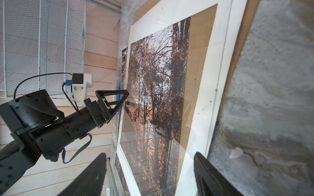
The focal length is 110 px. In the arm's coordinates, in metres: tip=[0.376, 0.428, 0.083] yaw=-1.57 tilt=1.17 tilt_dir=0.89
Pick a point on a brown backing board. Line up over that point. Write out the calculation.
Brown backing board: pixel (198, 67)
Spot straight below the gripper: (195, 147)
Offset right in the picture ≈ 0.013 m
Offset up in the picture ≈ 0.084 m
Picture right, in the arm's axes = (cos(yaw), sin(yaw)) = (cos(-1.57), sin(-1.57)) = (0.001, -1.000)
Picture up, in the arm's axes = (-sin(yaw), cos(yaw)) = (1.000, 0.001)
Move = offset right × picture right + offset up × picture up = 0.013 × (0.001, -1.000) + 0.084 × (1.000, 0.001) = (0.084, -0.013) m
Target = tip + move = (0.376, 0.428) + (0.084, -0.013) = (0.460, 0.415) m
Distance to move = √(0.084² + (-0.013)²) = 0.085 m
Lined up before the move (within 0.02 m)? 0.085 ≥ 0.02, so no
